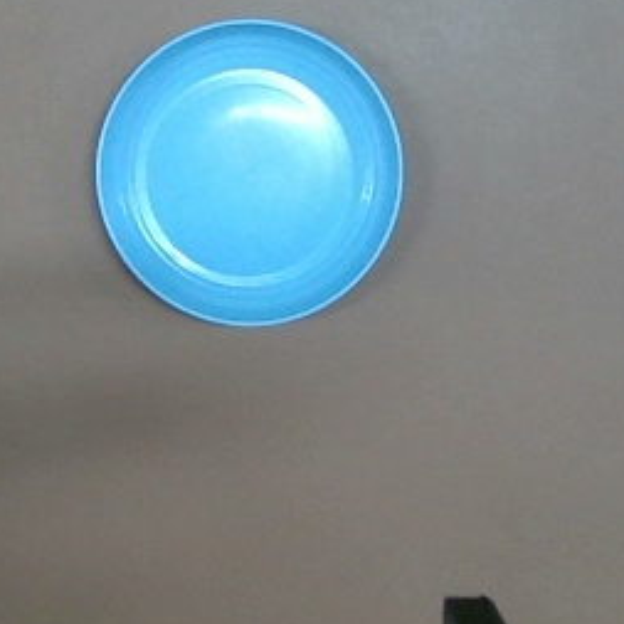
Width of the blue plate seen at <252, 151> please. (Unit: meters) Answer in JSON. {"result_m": 0.198}
